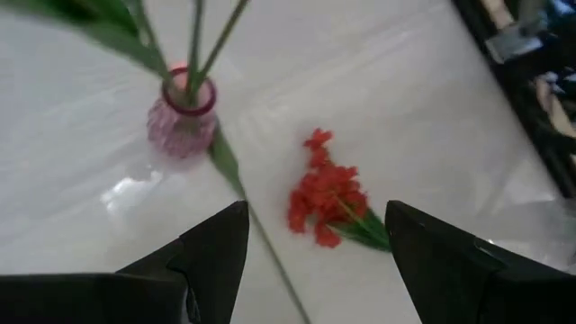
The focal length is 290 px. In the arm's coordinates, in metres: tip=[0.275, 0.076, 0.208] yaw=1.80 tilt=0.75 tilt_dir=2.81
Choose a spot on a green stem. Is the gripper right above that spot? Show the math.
Green stem: pixel (196, 31)
Where the gripper would land: (209, 233)
Error right in the image ~ -0.031 m
Error up in the image ~ 0.220 m
Image right, in the arm's axes = (cos(yaw), sin(yaw)) = (cos(1.80), sin(1.80)) = (-0.227, 0.974)
Image up, in the arm's axes = (-sin(yaw), cos(yaw)) = (-0.974, -0.227)
Move = error right * image right + error up * image up = -0.031 * (-0.227, 0.974) + 0.220 * (-0.974, -0.227) = (-0.207, -0.080) m
New position = tip + move = (0.275, 0.076) + (-0.207, -0.080) = (0.068, -0.004) m
Length of the move = sqrt((-0.207)**2 + (-0.080)**2) = 0.222 m
Lined up (within 0.02 m)? 0.222 >= 0.02, so no
